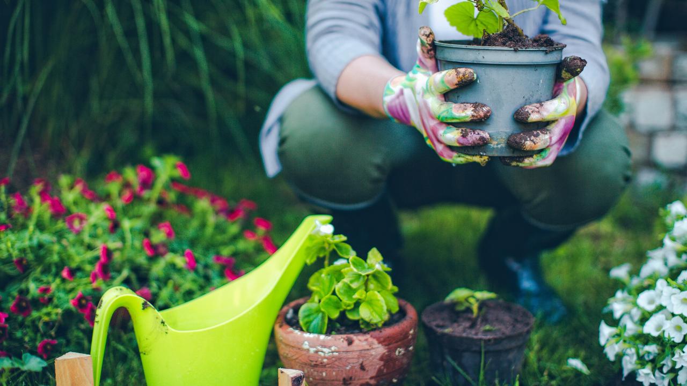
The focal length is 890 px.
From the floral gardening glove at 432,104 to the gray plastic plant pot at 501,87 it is 7.9 centimeters.
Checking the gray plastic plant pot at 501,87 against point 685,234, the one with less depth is the gray plastic plant pot at 501,87.
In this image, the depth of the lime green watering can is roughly 108.0 centimeters.
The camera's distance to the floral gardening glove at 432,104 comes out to 99.6 centimeters.
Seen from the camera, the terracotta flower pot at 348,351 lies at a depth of 101.3 centimeters.
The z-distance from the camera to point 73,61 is 161.7 centimeters.
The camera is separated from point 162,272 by 128.8 centimeters.
